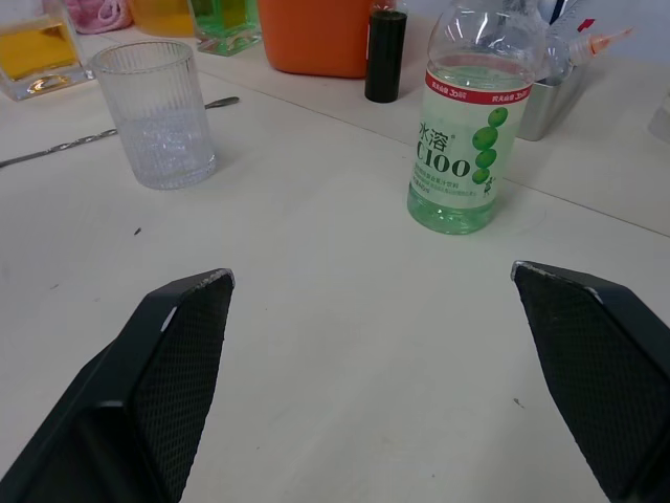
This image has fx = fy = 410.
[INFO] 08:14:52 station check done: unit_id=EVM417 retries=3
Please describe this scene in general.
A two-fingered black gripper reaches over a white tabletop that is mostly clear in the middle. Towards the back are a ribbed clear cup, a twisted metal rod, a clear bottle with a green and red label, and an orange container. Glass containers with yellow and green contents and a slim dark bottle also stand along the far side.
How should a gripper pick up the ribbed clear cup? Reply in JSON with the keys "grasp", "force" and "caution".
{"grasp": "close the fingers on opposite sides of the cup, around the middle", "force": "gentle", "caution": "keep it upright and avoid knocking the thin twisted metal rod behind it"}
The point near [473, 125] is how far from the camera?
244 mm
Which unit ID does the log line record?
The log line records the unit ID EVM417.
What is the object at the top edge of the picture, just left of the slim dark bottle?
An orange container
